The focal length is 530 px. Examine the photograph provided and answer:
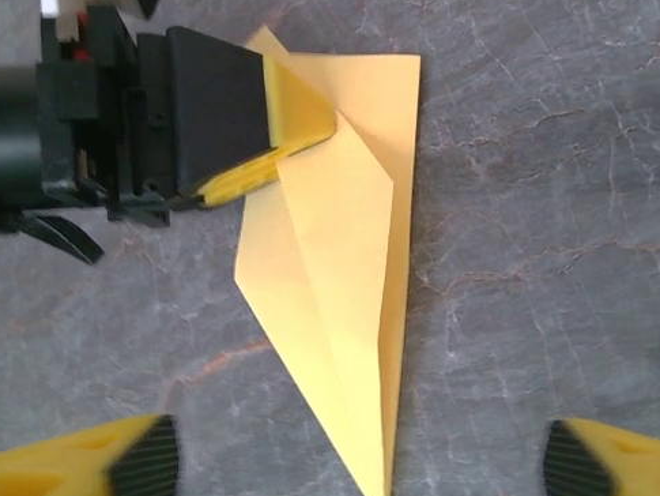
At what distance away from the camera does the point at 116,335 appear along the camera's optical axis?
31.3 cm

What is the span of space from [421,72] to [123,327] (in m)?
0.216

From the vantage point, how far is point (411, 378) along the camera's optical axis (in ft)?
0.678

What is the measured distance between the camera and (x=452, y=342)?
7.88 inches

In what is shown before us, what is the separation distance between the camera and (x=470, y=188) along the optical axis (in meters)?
0.207

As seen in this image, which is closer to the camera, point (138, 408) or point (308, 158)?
point (308, 158)

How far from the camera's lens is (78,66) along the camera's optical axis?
170 mm

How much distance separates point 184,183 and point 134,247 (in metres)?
0.144

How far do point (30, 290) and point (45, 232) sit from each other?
175mm

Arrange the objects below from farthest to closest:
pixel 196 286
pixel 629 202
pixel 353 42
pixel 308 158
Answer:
pixel 196 286 → pixel 353 42 → pixel 308 158 → pixel 629 202

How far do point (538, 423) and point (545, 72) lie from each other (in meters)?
0.129

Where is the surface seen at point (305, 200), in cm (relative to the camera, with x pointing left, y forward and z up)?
(1.0, 22.9, 2.0)

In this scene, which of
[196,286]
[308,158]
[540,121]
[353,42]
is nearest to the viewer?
[540,121]

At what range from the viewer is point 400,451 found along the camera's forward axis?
20.4 centimetres

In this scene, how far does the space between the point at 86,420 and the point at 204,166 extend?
20.2cm

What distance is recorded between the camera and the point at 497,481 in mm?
182

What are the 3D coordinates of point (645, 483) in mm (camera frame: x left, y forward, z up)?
(-40, 66, -30)

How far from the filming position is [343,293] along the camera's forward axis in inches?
8.50

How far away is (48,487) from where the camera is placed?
0.238 ft

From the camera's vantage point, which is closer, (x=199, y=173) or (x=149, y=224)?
(x=199, y=173)

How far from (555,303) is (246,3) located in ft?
0.769

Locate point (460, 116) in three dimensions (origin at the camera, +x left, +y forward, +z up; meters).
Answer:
(-0.054, 0.214, 0.054)

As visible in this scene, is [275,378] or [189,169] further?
[275,378]
